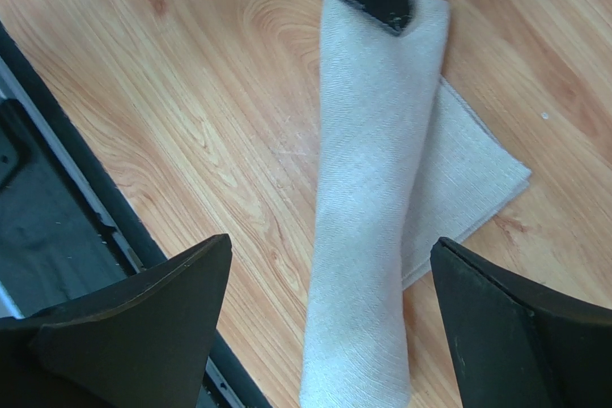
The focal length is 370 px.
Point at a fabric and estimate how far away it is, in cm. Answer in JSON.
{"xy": [421, 176], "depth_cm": 21.1}
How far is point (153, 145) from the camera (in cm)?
26.1
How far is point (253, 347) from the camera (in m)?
0.260
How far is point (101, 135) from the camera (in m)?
0.274
